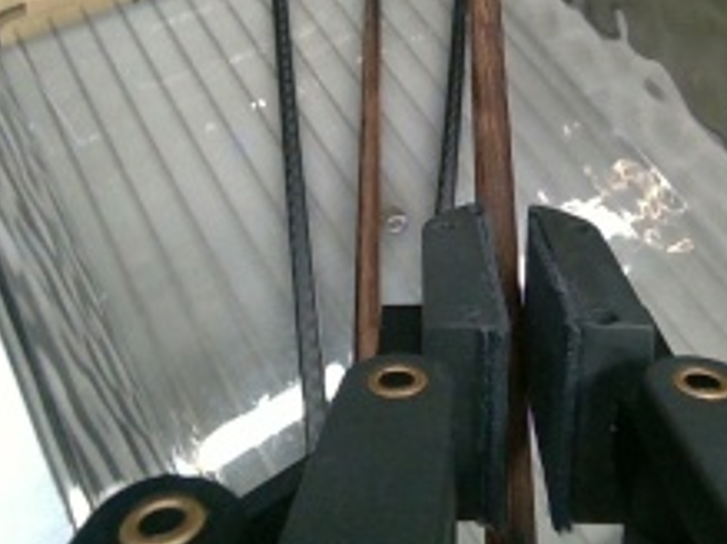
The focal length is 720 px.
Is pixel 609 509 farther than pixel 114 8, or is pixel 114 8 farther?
pixel 114 8

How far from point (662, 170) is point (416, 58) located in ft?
0.268

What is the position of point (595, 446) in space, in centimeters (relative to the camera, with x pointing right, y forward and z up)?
(2.5, 7.7, -1.9)

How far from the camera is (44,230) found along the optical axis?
166 mm

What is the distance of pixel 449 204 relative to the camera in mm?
194

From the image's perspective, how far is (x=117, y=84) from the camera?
0.218m

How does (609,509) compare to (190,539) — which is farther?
(609,509)

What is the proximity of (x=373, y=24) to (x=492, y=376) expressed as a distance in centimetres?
17.2

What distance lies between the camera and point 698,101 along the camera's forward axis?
17.5 centimetres

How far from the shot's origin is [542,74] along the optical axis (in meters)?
0.216

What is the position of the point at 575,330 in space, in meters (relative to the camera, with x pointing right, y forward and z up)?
(0.023, 0.077, -0.006)

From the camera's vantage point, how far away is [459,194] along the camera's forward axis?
0.199m

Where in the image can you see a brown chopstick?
[489, 107]

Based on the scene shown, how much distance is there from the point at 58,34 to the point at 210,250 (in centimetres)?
9.2

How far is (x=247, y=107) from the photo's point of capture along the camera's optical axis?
21.3 centimetres

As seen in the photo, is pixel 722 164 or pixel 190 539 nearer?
pixel 190 539

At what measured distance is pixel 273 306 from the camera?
186mm

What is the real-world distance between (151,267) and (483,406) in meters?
0.133
